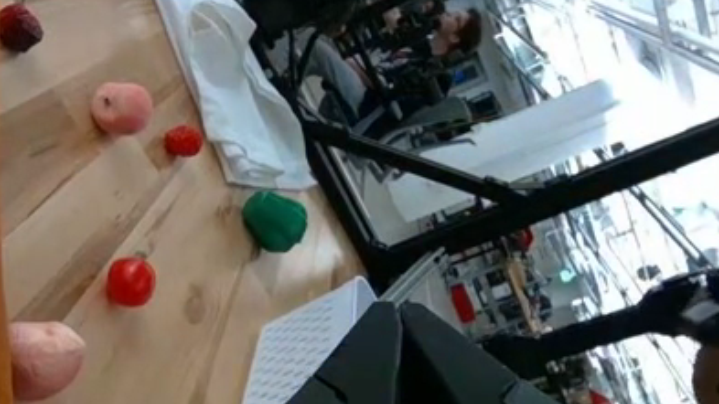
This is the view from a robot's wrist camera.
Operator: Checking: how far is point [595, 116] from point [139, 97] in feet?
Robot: 11.8ft.
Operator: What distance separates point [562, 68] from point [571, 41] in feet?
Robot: 0.6ft.
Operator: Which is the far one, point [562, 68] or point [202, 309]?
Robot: Point [562, 68].
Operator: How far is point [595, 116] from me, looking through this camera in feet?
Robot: 11.7ft.
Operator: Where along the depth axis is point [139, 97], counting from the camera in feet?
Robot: 1.1ft.
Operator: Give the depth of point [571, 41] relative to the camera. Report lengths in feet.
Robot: 13.9ft.
